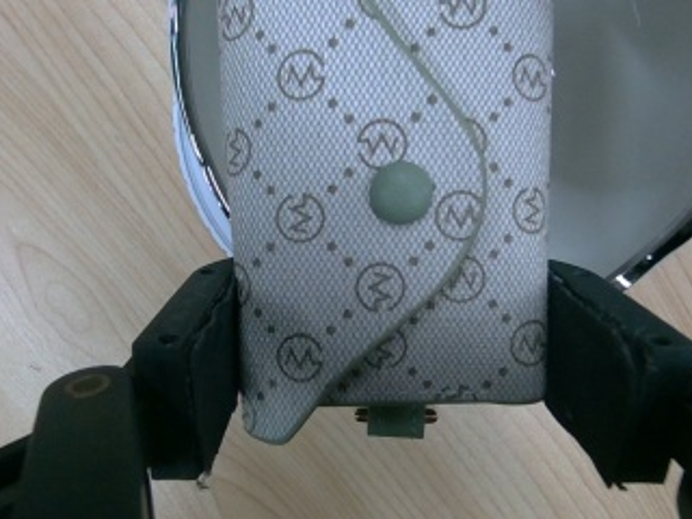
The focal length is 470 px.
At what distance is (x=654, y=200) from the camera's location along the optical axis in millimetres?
108

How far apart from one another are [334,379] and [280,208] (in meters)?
0.031

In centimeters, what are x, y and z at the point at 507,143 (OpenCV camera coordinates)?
(2.7, -1.9, 7.8)

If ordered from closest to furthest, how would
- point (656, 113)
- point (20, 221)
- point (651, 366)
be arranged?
point (651, 366), point (656, 113), point (20, 221)

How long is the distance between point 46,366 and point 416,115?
0.624 ft

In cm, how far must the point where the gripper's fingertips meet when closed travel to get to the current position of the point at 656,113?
7.9

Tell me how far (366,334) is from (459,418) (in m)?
0.137

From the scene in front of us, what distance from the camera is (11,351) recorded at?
0.191 m

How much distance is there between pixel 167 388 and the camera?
6.8 centimetres

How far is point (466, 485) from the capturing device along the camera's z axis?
20.1 cm

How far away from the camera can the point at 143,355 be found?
6.7 cm

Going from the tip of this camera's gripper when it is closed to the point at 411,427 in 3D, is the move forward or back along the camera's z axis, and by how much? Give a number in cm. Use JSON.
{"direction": "back", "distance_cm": 2.3}

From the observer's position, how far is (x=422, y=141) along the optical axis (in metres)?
0.077

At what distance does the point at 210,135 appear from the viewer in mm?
120

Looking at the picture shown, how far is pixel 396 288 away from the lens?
3.15 inches

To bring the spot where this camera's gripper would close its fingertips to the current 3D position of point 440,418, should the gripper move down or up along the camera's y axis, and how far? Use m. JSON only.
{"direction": "down", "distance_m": 0.059}

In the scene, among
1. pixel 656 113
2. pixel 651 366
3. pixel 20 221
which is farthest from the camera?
pixel 20 221

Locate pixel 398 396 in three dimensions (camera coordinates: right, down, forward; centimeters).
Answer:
(1.0, 2.5, 8.5)

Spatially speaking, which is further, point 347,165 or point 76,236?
point 76,236

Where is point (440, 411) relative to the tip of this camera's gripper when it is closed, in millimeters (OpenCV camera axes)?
(31, 56, 86)

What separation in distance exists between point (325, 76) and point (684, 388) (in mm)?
71

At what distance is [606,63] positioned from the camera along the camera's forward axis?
0.409ft

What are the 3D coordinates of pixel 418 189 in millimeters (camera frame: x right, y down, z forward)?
(12, -11, 77)

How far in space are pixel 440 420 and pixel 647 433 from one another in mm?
138

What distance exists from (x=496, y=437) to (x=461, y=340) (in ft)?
0.459

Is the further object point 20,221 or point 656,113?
point 20,221

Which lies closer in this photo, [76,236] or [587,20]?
[587,20]
